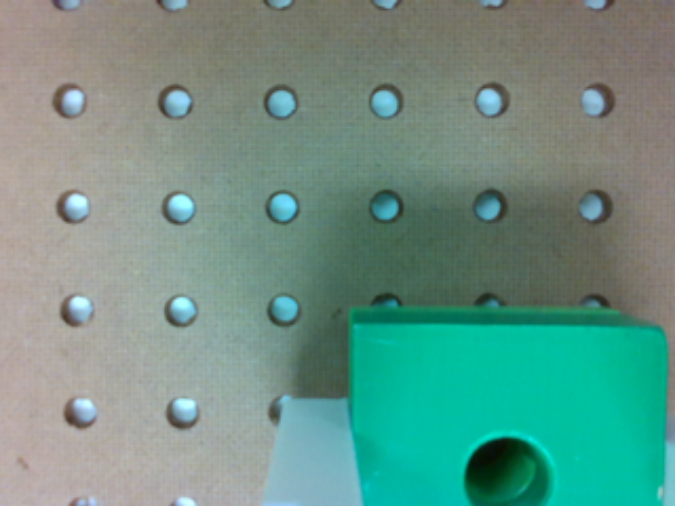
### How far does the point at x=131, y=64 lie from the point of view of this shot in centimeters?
15.6 centimeters

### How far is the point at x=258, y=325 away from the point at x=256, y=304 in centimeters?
0.5 centimeters

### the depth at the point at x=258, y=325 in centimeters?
16.0 centimeters

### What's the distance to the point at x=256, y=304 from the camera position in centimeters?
15.9 centimeters

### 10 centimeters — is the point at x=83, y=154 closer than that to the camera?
No

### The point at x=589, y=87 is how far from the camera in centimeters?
15.6 centimeters

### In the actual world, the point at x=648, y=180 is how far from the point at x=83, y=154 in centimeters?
13.6 centimeters

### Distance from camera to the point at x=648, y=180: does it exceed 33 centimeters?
No

